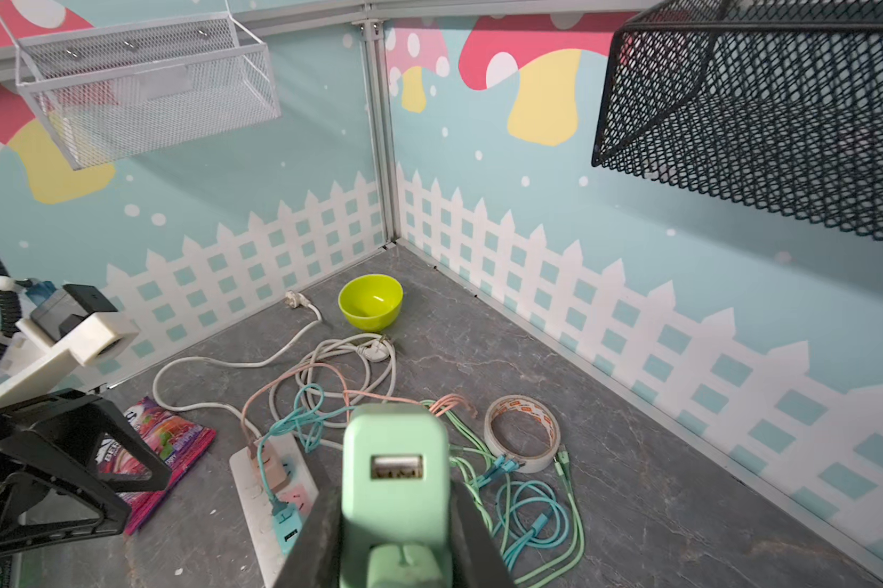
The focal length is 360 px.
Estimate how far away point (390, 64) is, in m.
0.662
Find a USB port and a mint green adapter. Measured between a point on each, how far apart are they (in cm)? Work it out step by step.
USB port: at (388, 467), depth ≈ 8.6 cm
Mint green adapter: at (395, 498), depth ≈ 8.3 cm
Offset across the image ≈ 0.6 cm
Depth offset = 8.6 - 8.3 = 0.3 cm
Total distance = √(offset across the image² + depth offset²) = √(0.6² + 0.3²) = 0.7 cm
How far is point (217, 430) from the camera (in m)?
0.521
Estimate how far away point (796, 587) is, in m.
0.339
